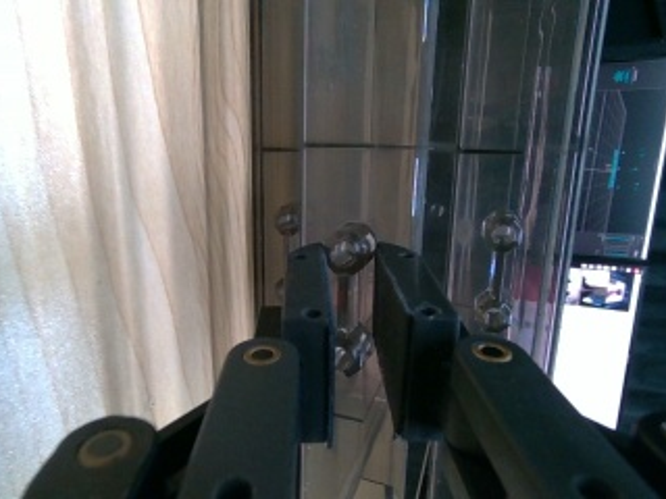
Input: How far away does the point at (275, 204) sit from the point where this was shot?
Output: 6.4 inches
Input: depth of the point at (98, 181)
Output: 3.9 inches
Input: Tell me how far into the scene the point at (236, 167) sits, measured from the camera.
Output: 6.1 inches
